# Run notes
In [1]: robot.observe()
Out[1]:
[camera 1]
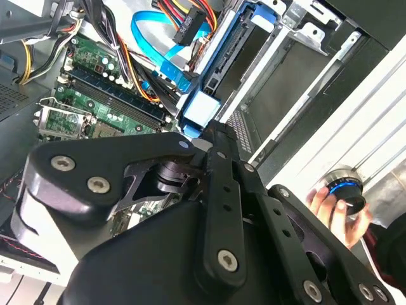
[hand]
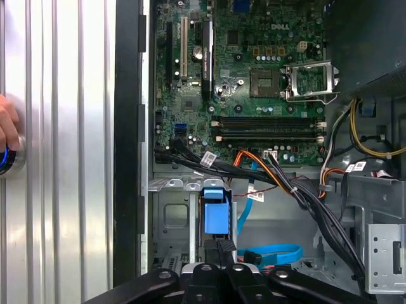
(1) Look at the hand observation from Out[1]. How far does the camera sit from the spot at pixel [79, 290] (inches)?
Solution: 14.8
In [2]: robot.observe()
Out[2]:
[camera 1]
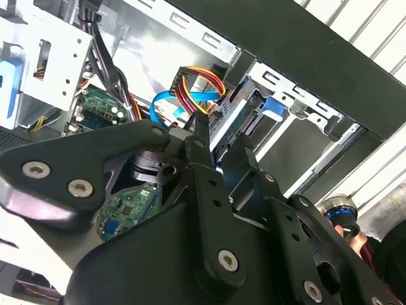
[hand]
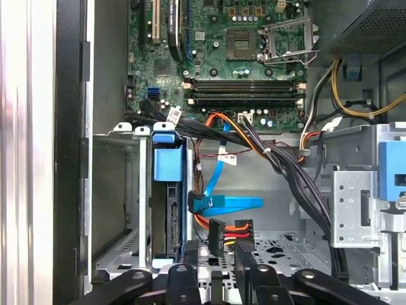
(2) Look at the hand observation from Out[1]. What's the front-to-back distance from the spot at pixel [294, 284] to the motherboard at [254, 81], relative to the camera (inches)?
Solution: 10.1
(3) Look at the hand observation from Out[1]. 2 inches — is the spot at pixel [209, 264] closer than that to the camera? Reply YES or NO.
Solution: NO
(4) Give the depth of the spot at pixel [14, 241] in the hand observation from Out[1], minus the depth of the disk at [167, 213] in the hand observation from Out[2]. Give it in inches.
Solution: 6.6
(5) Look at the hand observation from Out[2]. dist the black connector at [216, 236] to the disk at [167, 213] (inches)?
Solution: 2.0
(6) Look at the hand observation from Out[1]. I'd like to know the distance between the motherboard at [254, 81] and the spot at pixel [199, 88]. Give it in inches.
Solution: 3.1
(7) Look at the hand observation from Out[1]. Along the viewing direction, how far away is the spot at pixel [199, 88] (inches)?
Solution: 14.3
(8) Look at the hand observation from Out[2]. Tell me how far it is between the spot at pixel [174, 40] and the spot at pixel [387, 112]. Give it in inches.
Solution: 11.1
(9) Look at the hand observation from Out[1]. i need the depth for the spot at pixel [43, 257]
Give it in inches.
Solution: 14.8
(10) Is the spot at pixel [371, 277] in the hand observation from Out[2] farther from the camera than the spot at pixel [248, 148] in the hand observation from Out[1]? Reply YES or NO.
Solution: NO
